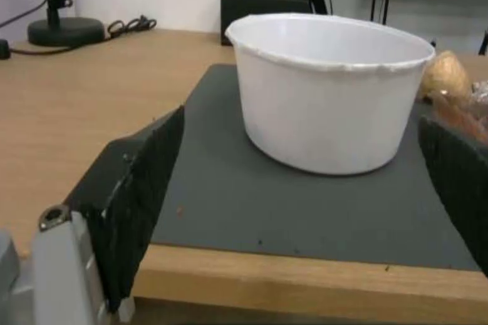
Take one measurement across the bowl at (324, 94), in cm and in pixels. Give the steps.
True size ≈ 17.6 cm
Opposite edges: (238, 79), (411, 109)
Size in the image = √((411 - 238)² + (109 - 79)²) = 176 px
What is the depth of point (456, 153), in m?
0.099
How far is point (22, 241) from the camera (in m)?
0.219
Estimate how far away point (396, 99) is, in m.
0.278
